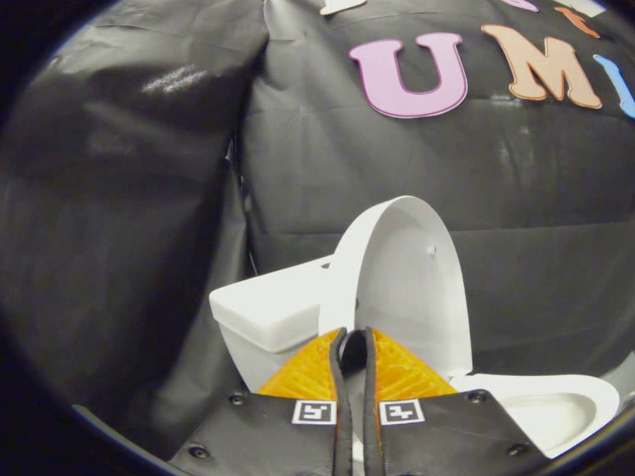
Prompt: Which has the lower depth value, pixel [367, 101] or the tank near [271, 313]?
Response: tank near [271, 313]

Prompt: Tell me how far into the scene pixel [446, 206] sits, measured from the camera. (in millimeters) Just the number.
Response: 524

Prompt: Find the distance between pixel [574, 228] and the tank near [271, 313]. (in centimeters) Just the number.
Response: 69.9

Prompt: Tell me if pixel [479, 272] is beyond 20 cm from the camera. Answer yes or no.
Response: yes

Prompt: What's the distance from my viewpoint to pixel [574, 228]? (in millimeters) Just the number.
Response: 384

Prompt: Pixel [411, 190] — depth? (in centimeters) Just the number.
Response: 54.8

